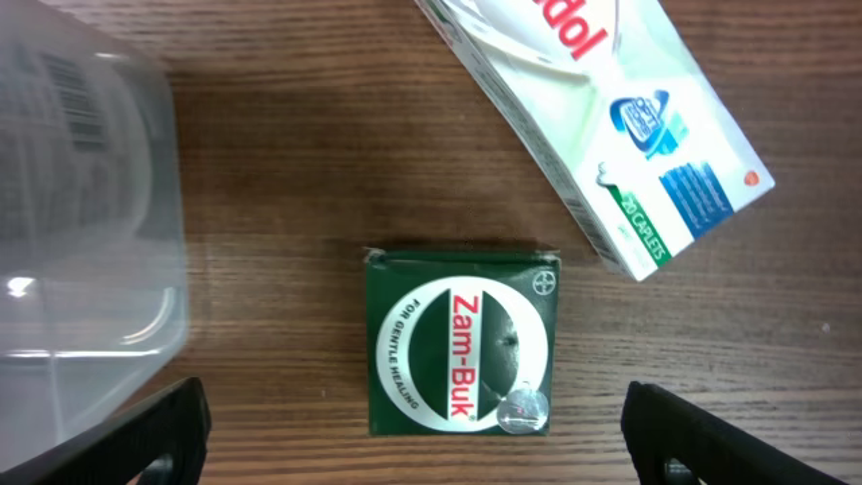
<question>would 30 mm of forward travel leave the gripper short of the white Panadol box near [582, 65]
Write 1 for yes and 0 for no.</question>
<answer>1</answer>
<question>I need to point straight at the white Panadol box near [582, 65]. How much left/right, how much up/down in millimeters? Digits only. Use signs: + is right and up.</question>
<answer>43, 65</answer>
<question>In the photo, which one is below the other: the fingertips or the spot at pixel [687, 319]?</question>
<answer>the fingertips</answer>
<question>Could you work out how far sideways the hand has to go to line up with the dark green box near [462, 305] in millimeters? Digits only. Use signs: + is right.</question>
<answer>11</answer>
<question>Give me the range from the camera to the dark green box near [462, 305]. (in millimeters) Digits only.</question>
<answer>134</answer>
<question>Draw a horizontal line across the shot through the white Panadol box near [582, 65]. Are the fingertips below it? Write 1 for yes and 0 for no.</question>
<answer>1</answer>
